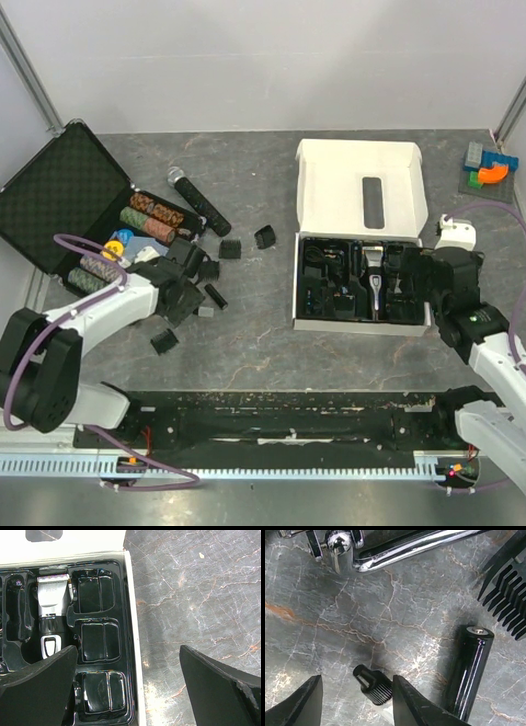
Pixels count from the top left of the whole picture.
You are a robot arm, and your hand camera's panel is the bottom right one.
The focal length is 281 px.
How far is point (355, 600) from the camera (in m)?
0.14
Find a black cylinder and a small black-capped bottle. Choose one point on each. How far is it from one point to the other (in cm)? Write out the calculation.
Black cylinder: pixel (468, 670), depth ≈ 15.7 cm
Small black-capped bottle: pixel (373, 685), depth ≈ 15.6 cm
Gap across the image ≈ 5.4 cm
Depth gap = 15.7 − 15.6 = 0.1 cm
Distance = √(gap across the image² + depth gap²) = √(5.4² + 0.1²) = 5.4 cm
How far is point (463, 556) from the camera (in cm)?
14.1
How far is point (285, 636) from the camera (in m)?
0.14
